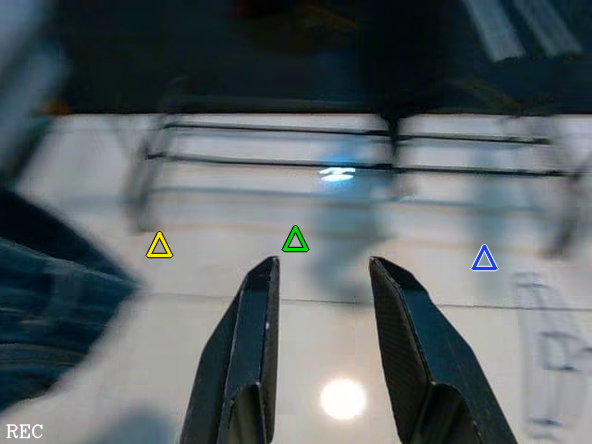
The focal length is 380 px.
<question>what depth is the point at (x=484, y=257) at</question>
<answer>about 82.1 cm</answer>
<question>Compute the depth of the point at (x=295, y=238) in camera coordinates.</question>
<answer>about 86.2 cm</answer>
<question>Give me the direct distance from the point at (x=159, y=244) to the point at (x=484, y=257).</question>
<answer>about 72.2 cm</answer>
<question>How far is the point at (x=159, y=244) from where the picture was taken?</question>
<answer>about 86.5 cm</answer>
